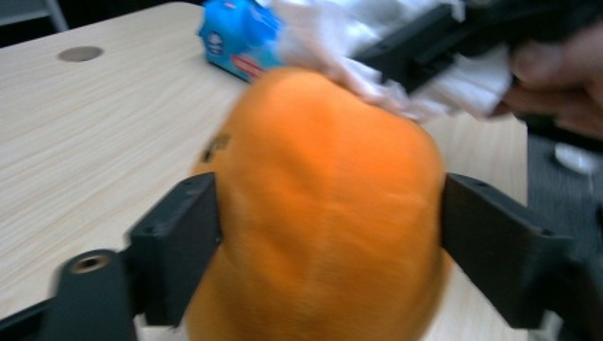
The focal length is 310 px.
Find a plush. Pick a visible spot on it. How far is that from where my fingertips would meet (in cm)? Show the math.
Where the fingertips would meet: pixel (329, 188), depth ~ 11.2 cm
Plush: pixel (327, 270), depth ~ 9.1 cm
Ahead = object depth - fingertip depth = 9.1 - 11.2 = -2.1 cm
Right of the fingertips ~ -0.3 cm
Down from the fingertips ~ 2.3 cm
Straight-line distance = sqrt(ahead**2 + right**2 + down**2) = sqrt((-2.1)**2 + (-0.3)**2 + 2.3**2) = 3.1 cm
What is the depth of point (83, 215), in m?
0.207
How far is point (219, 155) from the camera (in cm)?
9.3
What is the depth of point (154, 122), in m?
0.287
